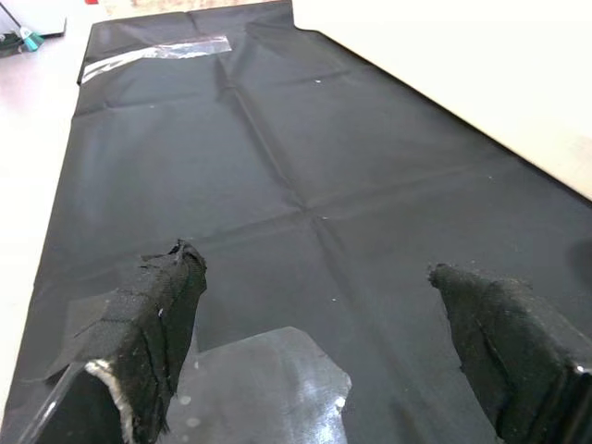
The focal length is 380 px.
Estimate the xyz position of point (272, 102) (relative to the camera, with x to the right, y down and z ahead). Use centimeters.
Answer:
(-2.4, -11.2, 35.1)

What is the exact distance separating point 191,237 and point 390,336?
0.404ft

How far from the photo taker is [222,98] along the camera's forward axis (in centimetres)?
35.9

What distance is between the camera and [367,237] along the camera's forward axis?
0.216m

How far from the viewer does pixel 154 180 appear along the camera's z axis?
10.33 inches

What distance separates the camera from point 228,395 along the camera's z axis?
0.146 metres

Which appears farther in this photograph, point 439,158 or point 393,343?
point 439,158

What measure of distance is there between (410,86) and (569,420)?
1.150 feet

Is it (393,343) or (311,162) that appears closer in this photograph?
(393,343)

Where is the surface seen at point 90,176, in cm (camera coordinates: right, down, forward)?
(-14.9, -3.2, 26.7)

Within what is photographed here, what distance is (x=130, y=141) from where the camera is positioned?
11.94 inches

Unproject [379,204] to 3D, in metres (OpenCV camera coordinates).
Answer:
(0.051, -0.010, 0.237)

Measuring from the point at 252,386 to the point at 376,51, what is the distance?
367mm

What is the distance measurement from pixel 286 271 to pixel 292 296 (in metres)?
0.017

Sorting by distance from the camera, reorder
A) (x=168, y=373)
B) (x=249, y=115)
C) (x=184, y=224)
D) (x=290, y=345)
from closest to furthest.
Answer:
(x=168, y=373)
(x=290, y=345)
(x=184, y=224)
(x=249, y=115)

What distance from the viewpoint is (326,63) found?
0.419 m

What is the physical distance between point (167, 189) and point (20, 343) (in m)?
0.121

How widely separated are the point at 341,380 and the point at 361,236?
0.088m

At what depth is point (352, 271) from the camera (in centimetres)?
19.7

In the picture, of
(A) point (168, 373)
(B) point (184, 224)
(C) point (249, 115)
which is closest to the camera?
(A) point (168, 373)

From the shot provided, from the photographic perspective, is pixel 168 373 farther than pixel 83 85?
No

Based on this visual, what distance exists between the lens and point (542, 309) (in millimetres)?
69

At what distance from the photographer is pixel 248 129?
313 millimetres
